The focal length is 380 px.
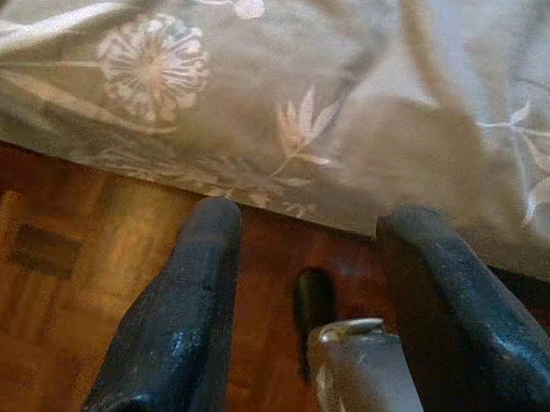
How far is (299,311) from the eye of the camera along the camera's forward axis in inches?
26.28

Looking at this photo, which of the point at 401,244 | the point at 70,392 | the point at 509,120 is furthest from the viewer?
the point at 70,392

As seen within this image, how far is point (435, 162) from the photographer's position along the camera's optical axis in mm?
263

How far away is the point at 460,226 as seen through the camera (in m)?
0.277

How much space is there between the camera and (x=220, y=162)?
0.297 meters

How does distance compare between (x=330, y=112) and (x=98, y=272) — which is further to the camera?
(x=98, y=272)

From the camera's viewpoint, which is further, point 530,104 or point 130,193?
point 130,193

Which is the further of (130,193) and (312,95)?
(130,193)

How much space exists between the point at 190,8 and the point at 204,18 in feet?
0.042

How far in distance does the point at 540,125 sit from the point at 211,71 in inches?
9.17

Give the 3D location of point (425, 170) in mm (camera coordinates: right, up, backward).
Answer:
(107, 25, -266)

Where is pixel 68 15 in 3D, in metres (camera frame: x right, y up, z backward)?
(-0.153, 0.141, -0.279)

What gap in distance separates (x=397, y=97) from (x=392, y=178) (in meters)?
0.057

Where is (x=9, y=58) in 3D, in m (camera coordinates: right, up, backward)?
(-0.201, 0.112, -0.287)

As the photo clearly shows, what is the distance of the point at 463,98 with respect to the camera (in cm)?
25.5

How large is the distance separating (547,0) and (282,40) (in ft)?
0.617

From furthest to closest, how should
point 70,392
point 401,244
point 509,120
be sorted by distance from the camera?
point 70,392, point 509,120, point 401,244

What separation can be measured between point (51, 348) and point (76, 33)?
64.1 centimetres

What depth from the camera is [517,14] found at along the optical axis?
257mm

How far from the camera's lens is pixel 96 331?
70.4cm

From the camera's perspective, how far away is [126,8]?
276mm

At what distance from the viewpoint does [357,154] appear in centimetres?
27.1

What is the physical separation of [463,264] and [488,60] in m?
0.245
